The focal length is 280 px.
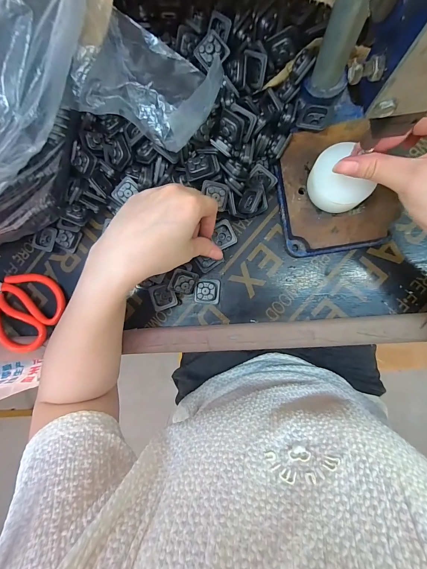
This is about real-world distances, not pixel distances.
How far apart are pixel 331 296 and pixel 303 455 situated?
0.167 metres

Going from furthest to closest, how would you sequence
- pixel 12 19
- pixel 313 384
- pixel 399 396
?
pixel 399 396 > pixel 313 384 > pixel 12 19

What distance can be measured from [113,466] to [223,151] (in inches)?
13.30

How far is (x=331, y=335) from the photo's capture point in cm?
31.0

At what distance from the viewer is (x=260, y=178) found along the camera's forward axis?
0.324 metres

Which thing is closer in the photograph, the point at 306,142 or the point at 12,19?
the point at 12,19

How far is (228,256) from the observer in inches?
13.24

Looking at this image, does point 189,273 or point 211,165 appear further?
point 189,273

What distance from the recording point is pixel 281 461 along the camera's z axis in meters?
0.245

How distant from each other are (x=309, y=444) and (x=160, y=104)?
355 mm

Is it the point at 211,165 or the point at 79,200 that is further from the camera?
the point at 79,200

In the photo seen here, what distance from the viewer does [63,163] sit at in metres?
0.316

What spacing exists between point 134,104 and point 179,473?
348 mm

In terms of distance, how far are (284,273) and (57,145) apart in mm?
291

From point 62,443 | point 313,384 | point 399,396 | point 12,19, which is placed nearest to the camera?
point 12,19

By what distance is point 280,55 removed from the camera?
11.10 inches

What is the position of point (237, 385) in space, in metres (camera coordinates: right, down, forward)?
(0.036, 0.155, 0.423)

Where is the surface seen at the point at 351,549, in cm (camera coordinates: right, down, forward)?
(9.0, 17.4, 18.1)

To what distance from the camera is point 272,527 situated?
0.645 ft

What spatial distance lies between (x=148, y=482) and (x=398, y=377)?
96.0cm

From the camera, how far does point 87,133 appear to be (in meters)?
0.330

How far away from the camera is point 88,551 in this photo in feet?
0.601

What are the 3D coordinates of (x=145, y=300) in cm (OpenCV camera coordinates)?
(-8.5, 2.0, 34.7)
